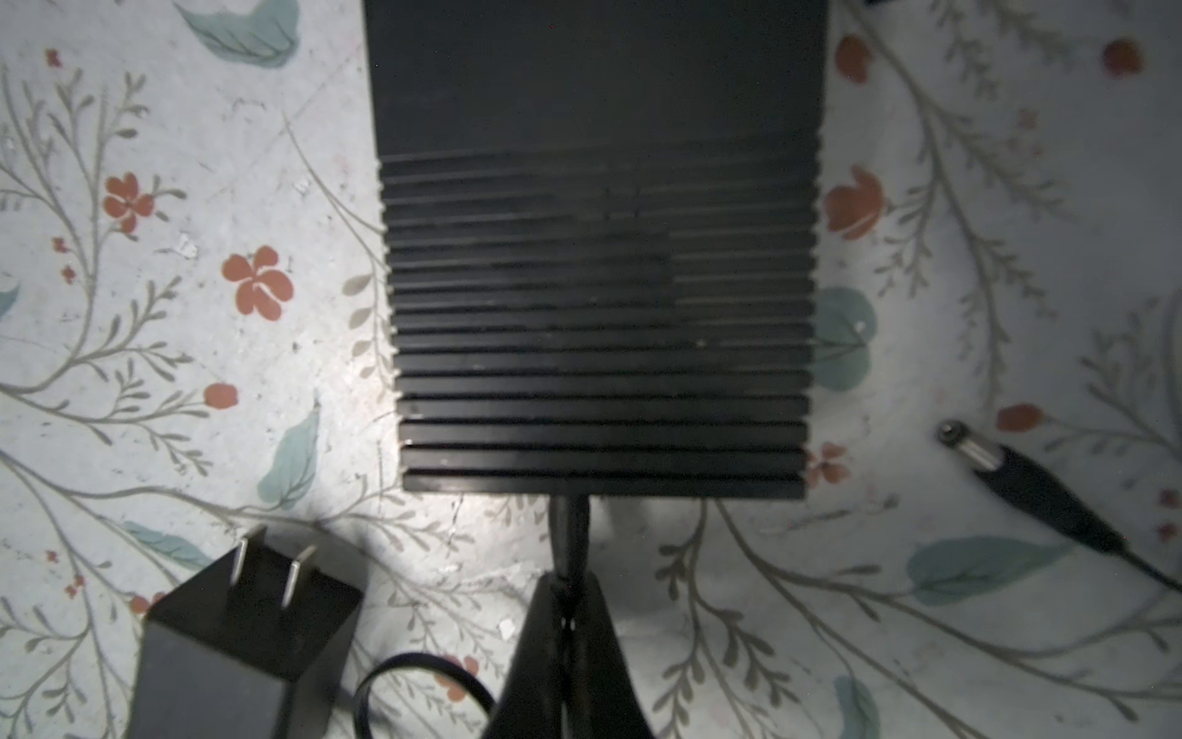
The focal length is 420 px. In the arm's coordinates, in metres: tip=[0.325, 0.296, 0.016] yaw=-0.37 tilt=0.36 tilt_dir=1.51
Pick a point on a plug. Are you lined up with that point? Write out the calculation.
Plug: at (248, 637)
Spot straight below the gripper: (567, 580)
Offset right in the picture ≈ -0.065 m
Offset up in the picture ≈ -0.003 m
Picture right, in the arm's axes = (cos(yaw), sin(yaw)) = (cos(-0.37), sin(-0.37)) = (0.932, -0.362)
Picture up, in the arm's axes = (-sin(yaw), cos(yaw)) = (0.362, 0.932)
Move = offset right × picture right + offset up × picture up = -0.065 × (0.932, -0.362) + (-0.003) × (0.362, 0.932) = (-0.062, 0.021) m
Target = tip + move = (0.325, 0.296) + (-0.062, 0.021) = (0.263, 0.317) m
Distance to move = √((-0.062)² + 0.021²) = 0.065 m
Lined up (within 0.02 m)? 0.065 ≥ 0.02, so no
